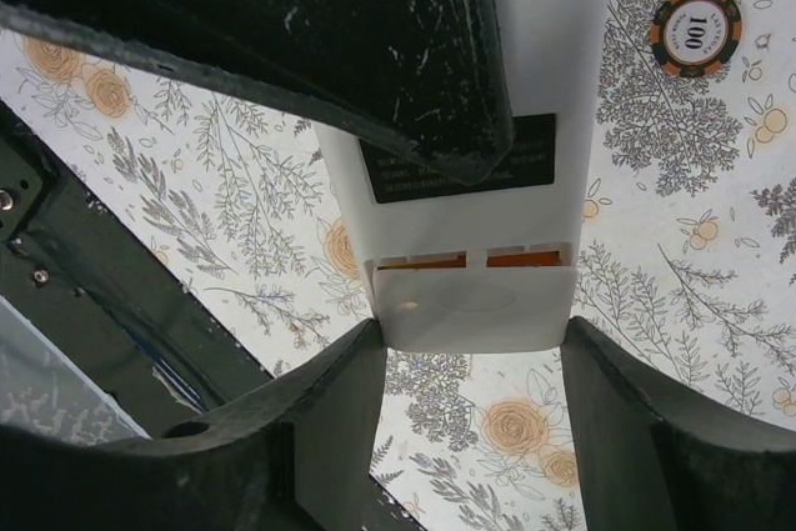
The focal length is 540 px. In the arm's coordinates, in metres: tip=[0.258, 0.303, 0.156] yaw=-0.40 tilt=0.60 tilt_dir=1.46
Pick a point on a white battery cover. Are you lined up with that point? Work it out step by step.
White battery cover: at (471, 310)
Spot straight below the gripper: (473, 326)
Error right in the image ≈ 0.002 m
Error up in the image ≈ 0.010 m
Image right, in the arm's axes = (cos(yaw), sin(yaw)) = (cos(-0.40), sin(-0.40)) = (0.921, -0.389)
Image up, in the arm's axes = (-sin(yaw), cos(yaw)) = (0.389, 0.921)
Move = error right * image right + error up * image up = 0.002 * (0.921, -0.389) + 0.010 * (0.389, 0.921) = (0.006, 0.008) m
Goal = tip + move = (0.258, 0.303) + (0.006, 0.008) = (0.264, 0.311) m
Distance to move = sqrt(0.006^2 + 0.008^2) = 0.010 m
Lined up (within 0.02 m)? 0.010 < 0.02, so yes
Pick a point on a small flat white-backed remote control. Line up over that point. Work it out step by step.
Small flat white-backed remote control: at (547, 55)
Spot straight below the gripper: (473, 326)
Error right in the image ≈ 0.021 m
Error up in the image ≈ 0.068 m
Image right, in the arm's axes = (cos(yaw), sin(yaw)) = (cos(-0.40), sin(-0.40)) = (0.921, -0.389)
Image up, in the arm's axes = (-sin(yaw), cos(yaw)) = (0.389, 0.921)
Move = error right * image right + error up * image up = 0.021 * (0.921, -0.389) + 0.068 * (0.389, 0.921) = (0.046, 0.054) m
Goal = tip + move = (0.258, 0.303) + (0.046, 0.054) = (0.304, 0.357) m
Distance to move = sqrt(0.046^2 + 0.054^2) = 0.071 m
Lined up before moving (within 0.02 m)? 0.071 >= 0.02, so no
